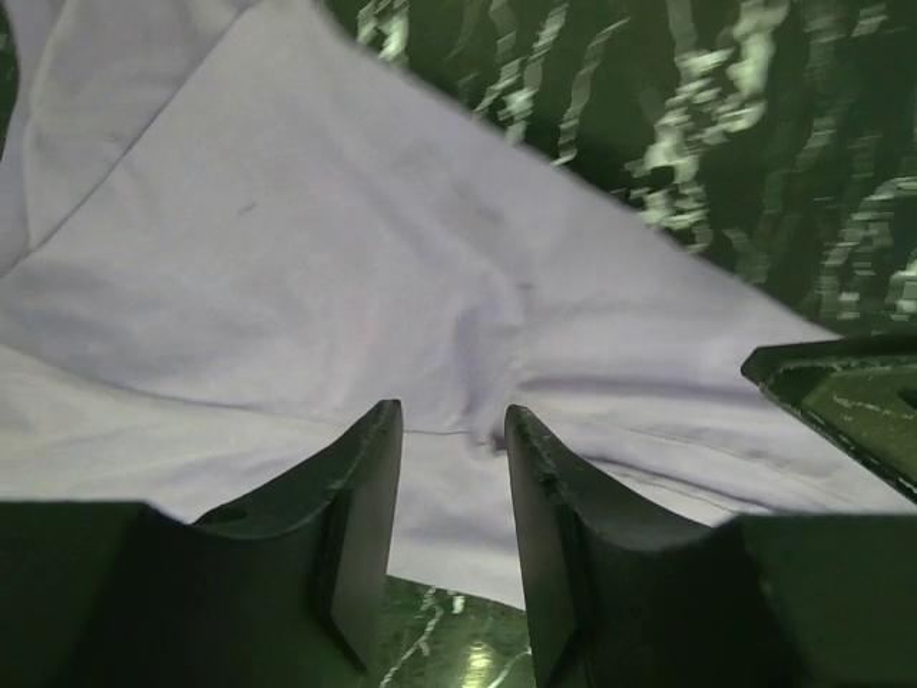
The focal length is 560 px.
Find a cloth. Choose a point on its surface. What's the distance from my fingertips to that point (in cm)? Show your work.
Where the fingertips would meet: at (453, 421), depth: about 14.9 cm
Cloth: at (297, 244), depth: about 25.5 cm
Ahead = object depth - fingertip depth = 25.5 - 14.9 = 10.6 cm
Right of the fingertips: about -7.3 cm
Down from the fingertips: about -6.7 cm
Total distance = sqrt(ahead^2 + right^2 + down^2) = sqrt(10.6^2 + (-7.3)^2 + (-6.7)^2) = 14.5 cm
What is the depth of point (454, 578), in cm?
32.2
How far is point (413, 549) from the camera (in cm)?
30.9
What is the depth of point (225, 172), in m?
0.240
